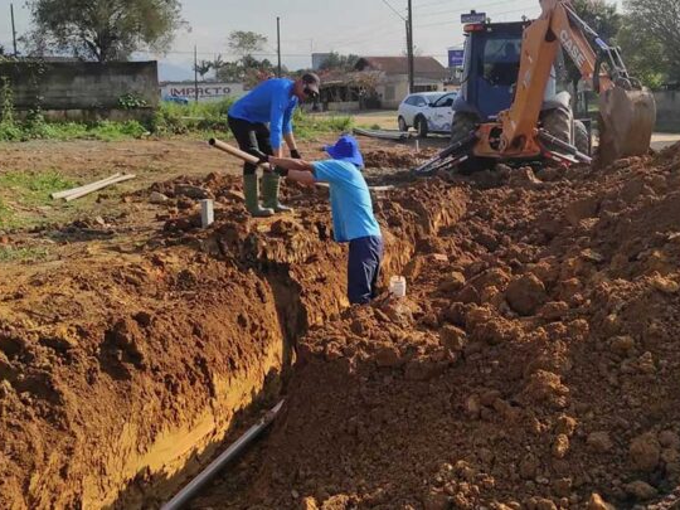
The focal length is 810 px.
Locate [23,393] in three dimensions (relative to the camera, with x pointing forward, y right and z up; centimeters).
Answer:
(420, -165, -72)

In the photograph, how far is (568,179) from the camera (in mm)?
10083

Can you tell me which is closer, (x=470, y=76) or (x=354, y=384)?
(x=354, y=384)

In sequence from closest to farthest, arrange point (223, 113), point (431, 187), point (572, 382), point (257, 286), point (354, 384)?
point (572, 382) → point (354, 384) → point (257, 286) → point (431, 187) → point (223, 113)

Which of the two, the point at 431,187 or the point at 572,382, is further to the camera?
the point at 431,187

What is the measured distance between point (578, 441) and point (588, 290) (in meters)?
1.68

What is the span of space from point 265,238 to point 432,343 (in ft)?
6.67

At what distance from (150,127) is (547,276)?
56.0ft

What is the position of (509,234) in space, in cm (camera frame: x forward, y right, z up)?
(814, 170, 20)

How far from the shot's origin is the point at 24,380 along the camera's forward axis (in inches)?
167

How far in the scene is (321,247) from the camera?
709 centimetres

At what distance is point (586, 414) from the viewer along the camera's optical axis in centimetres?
398

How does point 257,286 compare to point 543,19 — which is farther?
point 543,19

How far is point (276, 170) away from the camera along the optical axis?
743cm

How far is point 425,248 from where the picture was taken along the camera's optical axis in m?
8.24

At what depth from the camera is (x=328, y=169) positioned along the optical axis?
6168 millimetres

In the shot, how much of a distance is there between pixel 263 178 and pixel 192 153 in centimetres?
779

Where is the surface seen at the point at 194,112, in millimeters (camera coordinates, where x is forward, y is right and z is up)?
(23712, -4265, 4173)

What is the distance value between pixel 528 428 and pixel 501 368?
0.63m

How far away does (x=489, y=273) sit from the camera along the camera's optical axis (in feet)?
20.0

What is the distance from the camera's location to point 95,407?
14.8ft

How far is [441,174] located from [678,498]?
27.8ft

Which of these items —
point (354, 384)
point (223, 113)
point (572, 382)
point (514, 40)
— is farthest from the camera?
point (223, 113)
